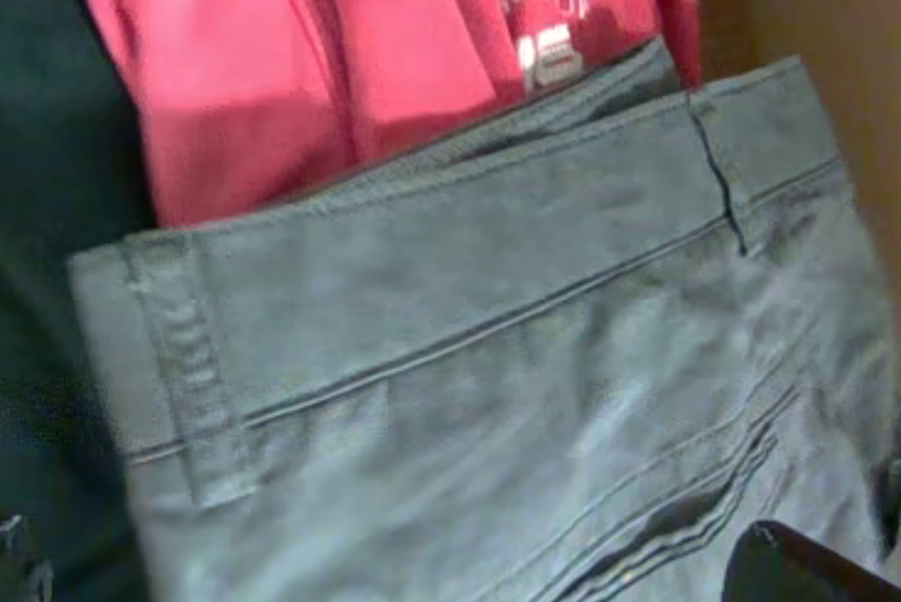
How far does the hand need to go straight ahead to be even with the dark garment at column 25, row 101? Tell me briefly.
Looks like 10.0 cm.

What's the horizontal offset of the dark garment at column 25, row 101 from the tool tip in this view? Tell me briefly.
Roughly 7.8 cm to the left.

Lateral offset direction of the grey cloth at column 477, row 377 relative to the TCP: left or right? Tell me briefly.
Right, I think.

Checking: how far is the grey cloth at column 477, row 377 from my camera right now? Answer in a sentence.
The camera is 16.3 cm from the grey cloth at column 477, row 377.

